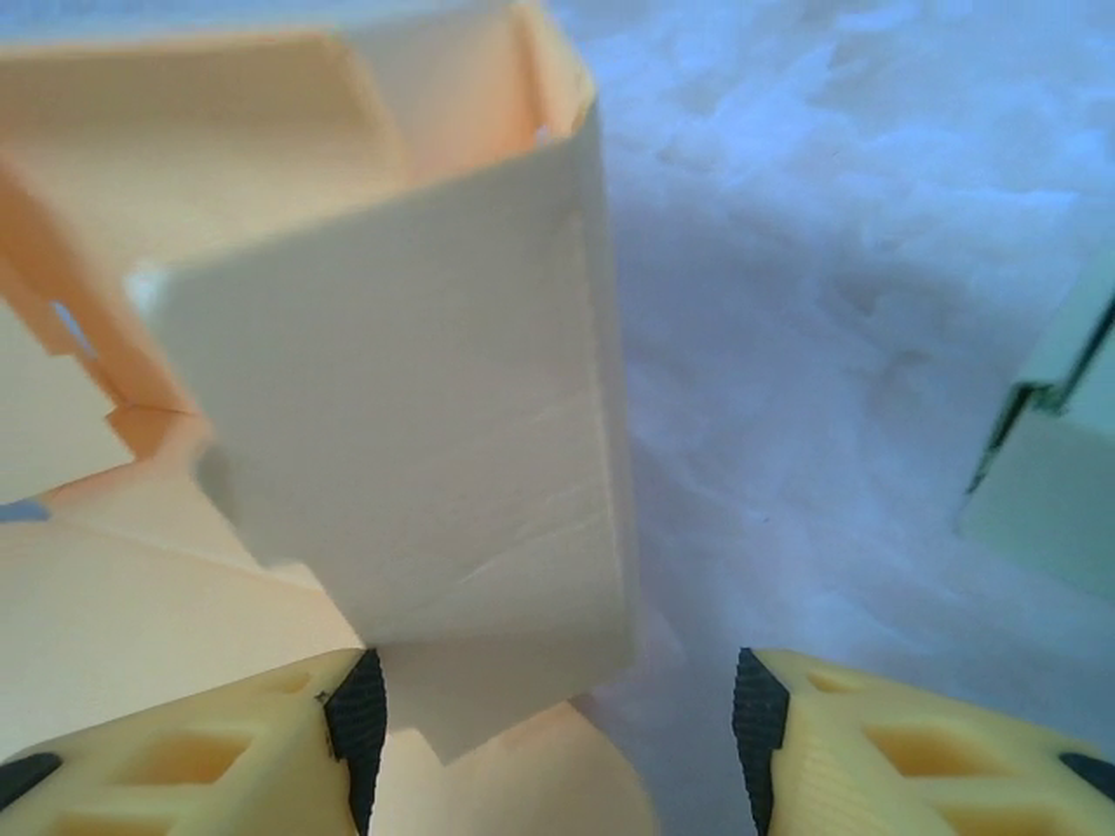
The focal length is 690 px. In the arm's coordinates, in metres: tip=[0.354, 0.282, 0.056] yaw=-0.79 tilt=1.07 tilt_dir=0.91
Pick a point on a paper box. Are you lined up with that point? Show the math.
Paper box: at (1042, 488)
Where the gripper would land if lowered vertically: (614, 742)
Gap right in the picture ≈ 0.078 m
Gap up in the picture ≈ 0.032 m
Picture right, in the arm's axes = (cos(yaw), sin(yaw)) = (cos(-0.79), sin(-0.79)) = (0.704, -0.710)
Picture up, in the arm's axes = (-sin(yaw), cos(yaw)) = (0.710, 0.704)
Move = gap right × picture right + gap up × picture up = 0.078 × (0.704, -0.710) + 0.032 × (0.710, 0.704) = (0.078, -0.033) m
Target = tip + move = (0.354, 0.282) + (0.078, -0.033) = (0.432, 0.249) m
Length of the move = √(0.078² + (-0.033)²) = 0.085 m
Lined up (within 0.02 m)? 0.085 ≥ 0.02, so no
